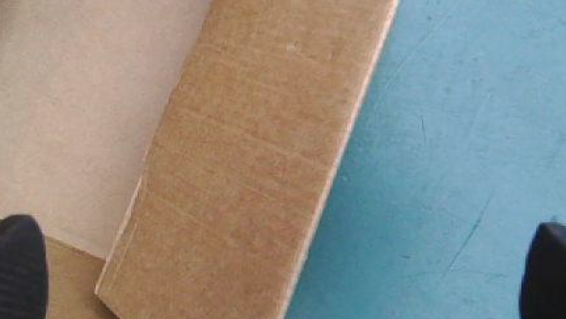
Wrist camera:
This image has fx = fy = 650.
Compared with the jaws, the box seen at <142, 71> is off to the left.
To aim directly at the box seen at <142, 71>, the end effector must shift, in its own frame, down.
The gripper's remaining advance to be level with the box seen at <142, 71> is 22.0 centimetres.
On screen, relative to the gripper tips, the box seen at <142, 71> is higher.
